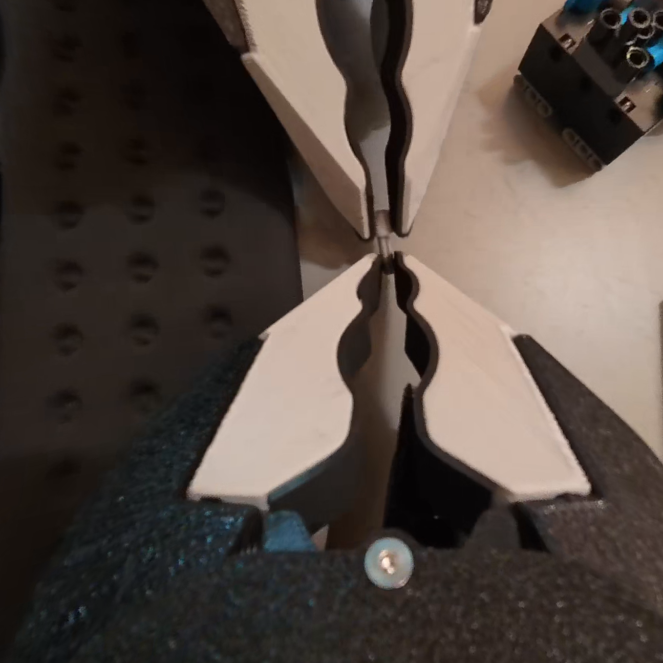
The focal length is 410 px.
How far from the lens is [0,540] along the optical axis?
0.471 ft

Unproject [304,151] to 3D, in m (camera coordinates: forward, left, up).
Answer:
(0.119, 0.007, 0.053)

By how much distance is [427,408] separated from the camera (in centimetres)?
7.7

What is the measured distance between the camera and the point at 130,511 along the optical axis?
69 mm

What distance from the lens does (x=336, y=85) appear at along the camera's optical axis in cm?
10.6

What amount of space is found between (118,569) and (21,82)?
0.175 m

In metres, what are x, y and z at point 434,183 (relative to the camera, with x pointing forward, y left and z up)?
(0.164, -0.045, 0.063)

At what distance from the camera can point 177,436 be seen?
79mm

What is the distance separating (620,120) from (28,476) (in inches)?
9.02

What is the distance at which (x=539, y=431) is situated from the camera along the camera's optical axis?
6.9 cm

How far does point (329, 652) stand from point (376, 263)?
9.5 cm

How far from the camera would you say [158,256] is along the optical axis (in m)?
0.149

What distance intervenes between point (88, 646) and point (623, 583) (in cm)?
6.3

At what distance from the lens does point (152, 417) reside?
0.144 meters

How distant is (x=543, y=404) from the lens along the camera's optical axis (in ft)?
0.243

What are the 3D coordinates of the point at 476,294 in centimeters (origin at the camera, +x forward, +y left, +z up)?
(15.8, -6.0, 1.6)
